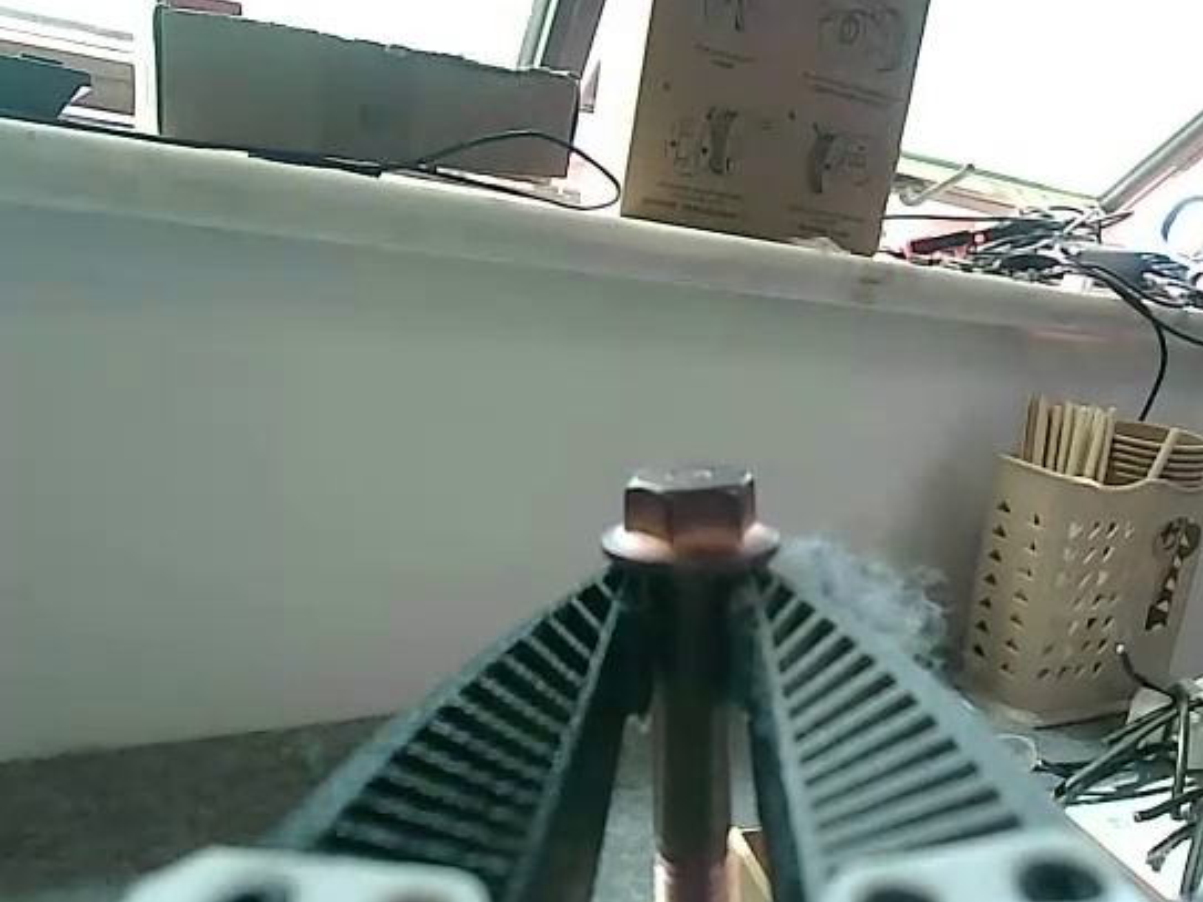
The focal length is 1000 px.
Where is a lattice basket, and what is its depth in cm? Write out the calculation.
Pixel: (1086, 572)
Edge pixels: (1057, 722), (1105, 485)
Size in pixels = √((1105 − 1057)² + (722 − 485)²) = 242 px
Physical size ≈ 15.5 cm
Distance from the camera = focal length × physical size / size in pixels = 1000 × 15.5 / 242 = 64.0 cm
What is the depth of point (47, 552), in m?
0.419
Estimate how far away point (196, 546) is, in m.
0.448
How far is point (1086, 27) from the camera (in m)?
1.320
